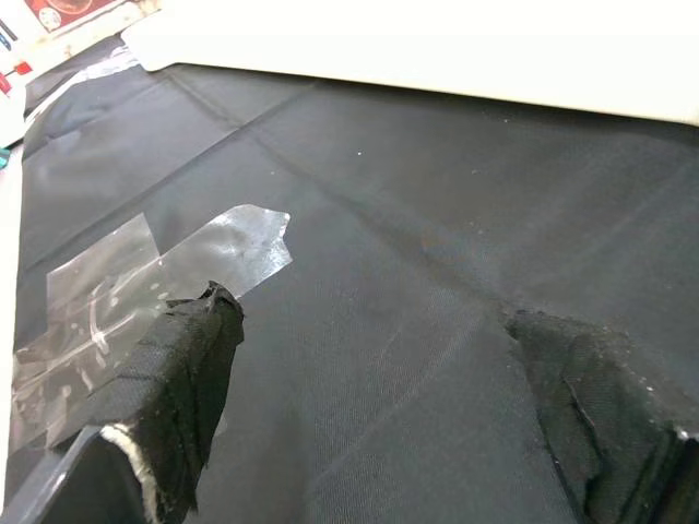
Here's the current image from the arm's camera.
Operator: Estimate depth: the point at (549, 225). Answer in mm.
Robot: I'd say 152 mm.
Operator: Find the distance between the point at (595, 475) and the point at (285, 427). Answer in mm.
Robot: Straight line: 89 mm.
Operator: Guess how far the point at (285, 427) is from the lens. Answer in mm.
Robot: The point at (285, 427) sits about 135 mm away.
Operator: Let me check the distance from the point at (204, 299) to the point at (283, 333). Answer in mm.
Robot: 70 mm or so.
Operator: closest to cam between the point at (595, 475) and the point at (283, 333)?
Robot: That would be the point at (595, 475).
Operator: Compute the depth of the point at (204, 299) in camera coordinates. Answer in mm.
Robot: It's roughly 93 mm from the lens.
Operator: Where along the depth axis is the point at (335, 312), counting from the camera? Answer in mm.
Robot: Depth: 159 mm.
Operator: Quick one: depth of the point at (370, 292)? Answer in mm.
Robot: I'd estimate 160 mm.
